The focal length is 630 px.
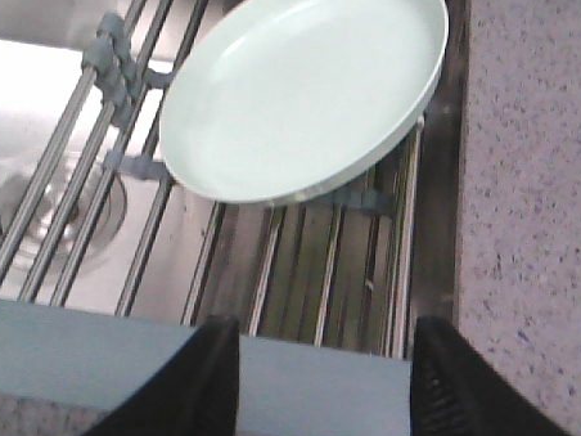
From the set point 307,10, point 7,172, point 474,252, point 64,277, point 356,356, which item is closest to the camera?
point 356,356

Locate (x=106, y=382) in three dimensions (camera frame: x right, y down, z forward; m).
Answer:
(-0.068, 0.061, 0.242)

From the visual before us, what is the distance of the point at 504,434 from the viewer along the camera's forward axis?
78mm

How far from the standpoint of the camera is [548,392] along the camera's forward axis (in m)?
0.240

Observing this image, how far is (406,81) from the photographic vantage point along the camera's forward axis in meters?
0.311

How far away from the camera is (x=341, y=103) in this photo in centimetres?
33.9

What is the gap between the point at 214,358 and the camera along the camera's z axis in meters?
0.097

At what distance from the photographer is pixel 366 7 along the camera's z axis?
36.7 cm

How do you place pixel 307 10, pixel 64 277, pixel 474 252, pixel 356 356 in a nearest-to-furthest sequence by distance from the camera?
1. pixel 356 356
2. pixel 474 252
3. pixel 64 277
4. pixel 307 10

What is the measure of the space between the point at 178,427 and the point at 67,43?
57.4cm

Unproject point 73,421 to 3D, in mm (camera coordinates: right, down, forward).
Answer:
(-79, 75, 240)

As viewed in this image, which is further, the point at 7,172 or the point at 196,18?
the point at 7,172

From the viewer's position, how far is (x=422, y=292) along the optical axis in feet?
0.883

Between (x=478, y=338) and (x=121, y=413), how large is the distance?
19.7 cm

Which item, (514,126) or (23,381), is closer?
(23,381)

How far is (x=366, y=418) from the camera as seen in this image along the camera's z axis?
0.757 ft

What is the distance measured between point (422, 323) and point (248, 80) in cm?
29.8

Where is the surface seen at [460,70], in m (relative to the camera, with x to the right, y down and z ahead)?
(0.094, -0.082, 0.343)

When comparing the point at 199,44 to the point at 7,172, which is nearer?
the point at 199,44

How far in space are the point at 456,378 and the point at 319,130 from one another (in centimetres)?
25.4

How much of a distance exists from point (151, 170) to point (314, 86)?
10.5 cm

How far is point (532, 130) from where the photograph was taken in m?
0.309

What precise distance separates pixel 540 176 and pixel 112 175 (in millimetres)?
229
